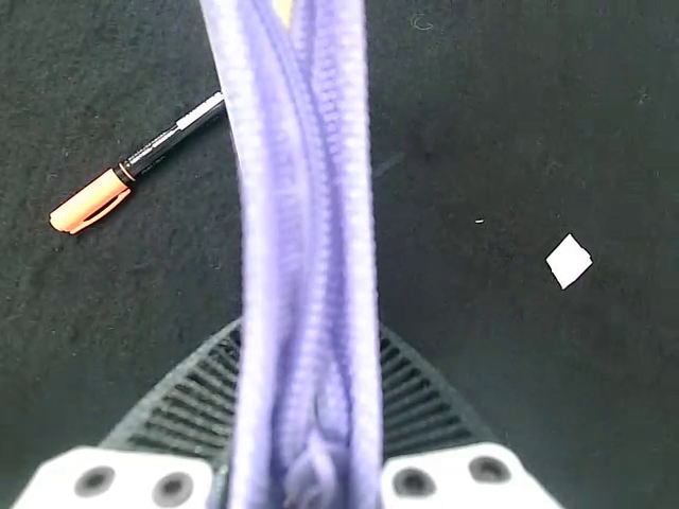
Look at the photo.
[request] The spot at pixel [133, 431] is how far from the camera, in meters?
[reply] The camera is 0.086 meters from the spot at pixel [133, 431].
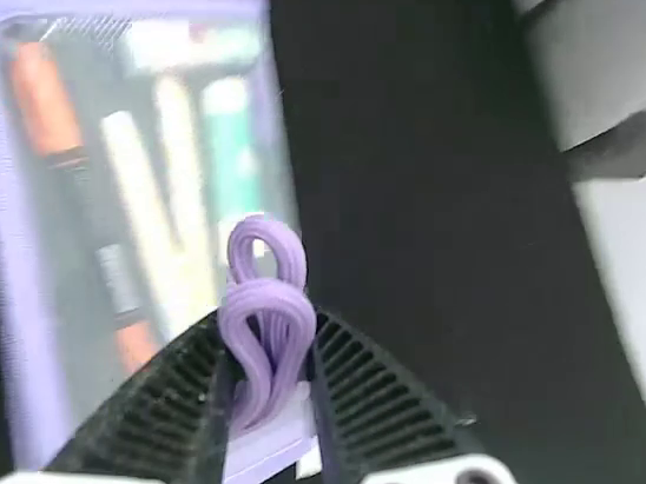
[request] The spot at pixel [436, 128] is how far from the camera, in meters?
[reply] The camera is 0.330 meters from the spot at pixel [436, 128].
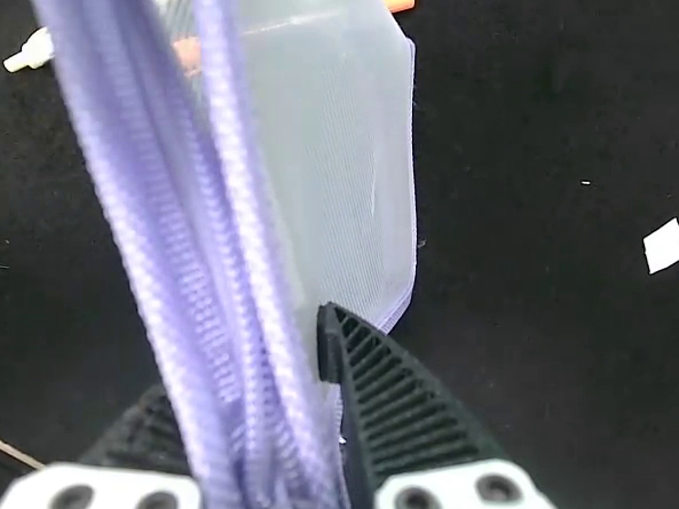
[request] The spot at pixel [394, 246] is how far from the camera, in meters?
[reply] The camera is 0.250 meters from the spot at pixel [394, 246].
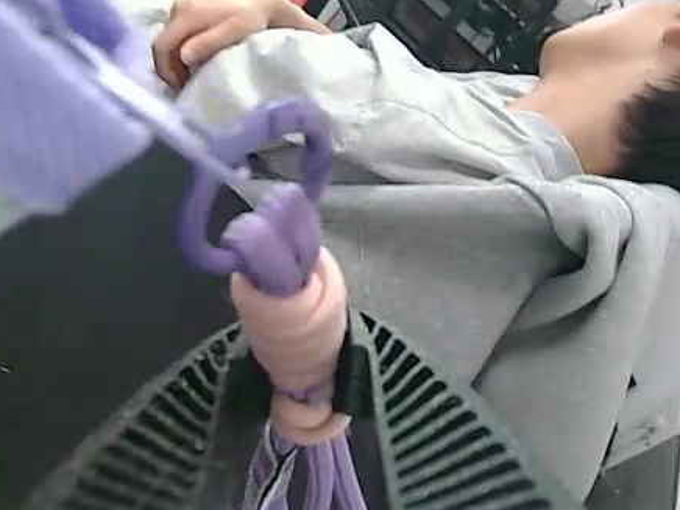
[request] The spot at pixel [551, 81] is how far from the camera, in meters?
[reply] The camera is 0.623 meters from the spot at pixel [551, 81].
